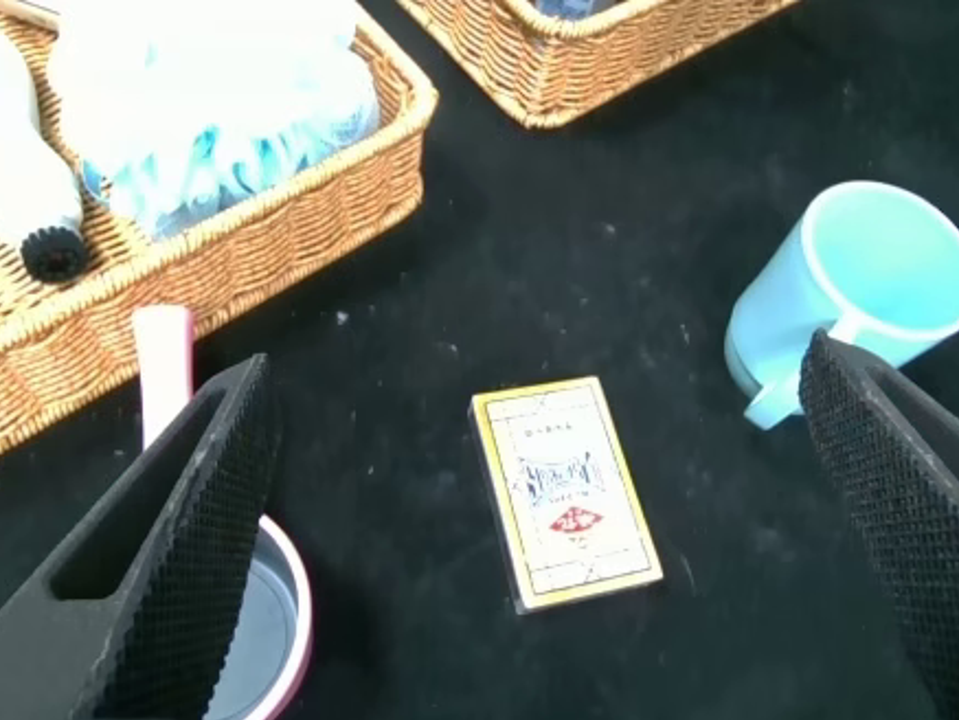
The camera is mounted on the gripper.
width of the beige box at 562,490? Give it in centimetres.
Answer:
6.3 cm
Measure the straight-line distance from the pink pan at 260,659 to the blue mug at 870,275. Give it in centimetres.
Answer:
32.1 cm
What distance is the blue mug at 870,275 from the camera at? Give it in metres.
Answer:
0.334 m
